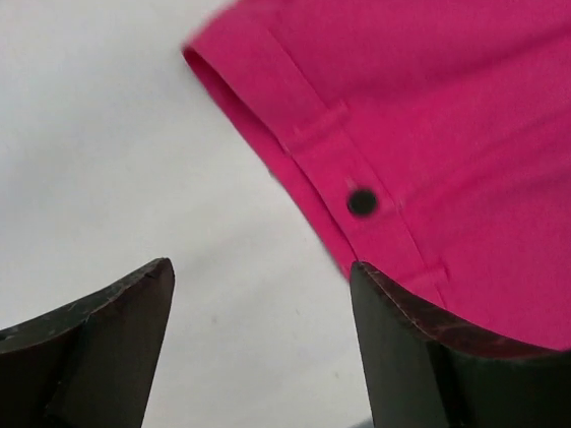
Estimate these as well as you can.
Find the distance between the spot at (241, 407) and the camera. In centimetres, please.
31.2
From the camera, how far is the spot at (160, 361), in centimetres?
30.8
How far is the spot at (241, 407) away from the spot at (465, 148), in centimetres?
25.7
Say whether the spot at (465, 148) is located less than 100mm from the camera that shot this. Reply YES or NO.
NO.
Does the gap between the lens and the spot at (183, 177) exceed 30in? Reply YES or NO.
NO.
